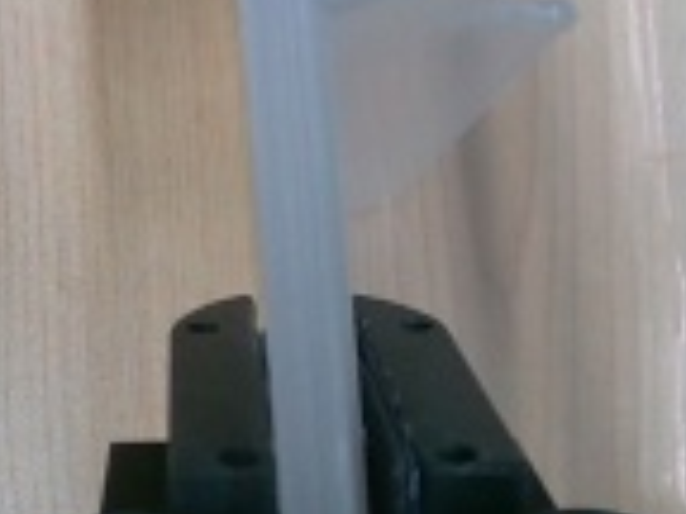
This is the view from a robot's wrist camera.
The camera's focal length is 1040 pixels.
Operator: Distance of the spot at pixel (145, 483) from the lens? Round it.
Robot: About 8cm
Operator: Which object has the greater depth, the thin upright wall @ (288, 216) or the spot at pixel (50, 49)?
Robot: The spot at pixel (50, 49)
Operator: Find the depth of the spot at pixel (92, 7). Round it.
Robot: About 16cm
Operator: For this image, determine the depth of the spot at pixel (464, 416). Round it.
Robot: About 8cm
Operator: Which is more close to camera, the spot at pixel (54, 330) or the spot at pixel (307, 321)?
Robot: The spot at pixel (307, 321)
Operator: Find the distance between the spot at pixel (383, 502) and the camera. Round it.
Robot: About 8cm
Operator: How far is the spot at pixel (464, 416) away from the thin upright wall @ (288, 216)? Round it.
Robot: About 3cm
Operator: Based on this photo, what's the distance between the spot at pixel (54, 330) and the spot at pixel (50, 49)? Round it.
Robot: About 4cm
